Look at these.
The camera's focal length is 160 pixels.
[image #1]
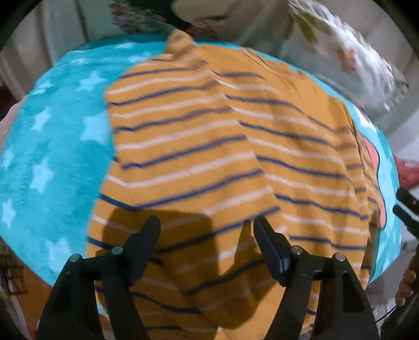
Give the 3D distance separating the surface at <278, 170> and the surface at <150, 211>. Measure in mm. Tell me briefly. roughly 139 mm
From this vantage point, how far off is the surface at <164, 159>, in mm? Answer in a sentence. It's 151 mm away.
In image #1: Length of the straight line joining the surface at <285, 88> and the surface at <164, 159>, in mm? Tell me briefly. Close to 234 mm.
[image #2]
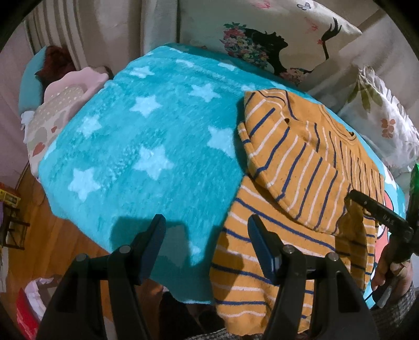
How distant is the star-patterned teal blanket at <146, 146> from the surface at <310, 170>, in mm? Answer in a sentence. I'd say 246 mm.
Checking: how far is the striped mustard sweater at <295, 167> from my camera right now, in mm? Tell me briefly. Roughly 204 mm.
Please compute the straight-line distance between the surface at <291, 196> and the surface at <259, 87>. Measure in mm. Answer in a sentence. That's roughly 256 mm.
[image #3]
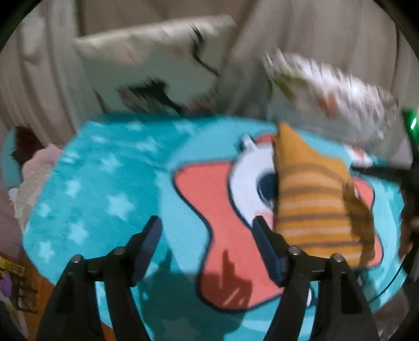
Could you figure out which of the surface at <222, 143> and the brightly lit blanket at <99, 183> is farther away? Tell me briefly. The surface at <222, 143>.
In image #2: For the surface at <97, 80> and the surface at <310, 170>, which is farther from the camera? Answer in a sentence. The surface at <97, 80> is more distant.
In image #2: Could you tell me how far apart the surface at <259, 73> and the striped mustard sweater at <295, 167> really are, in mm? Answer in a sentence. It comes to 283 mm.
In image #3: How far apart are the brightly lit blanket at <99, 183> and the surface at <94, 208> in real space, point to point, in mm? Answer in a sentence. They're about 58 mm apart.
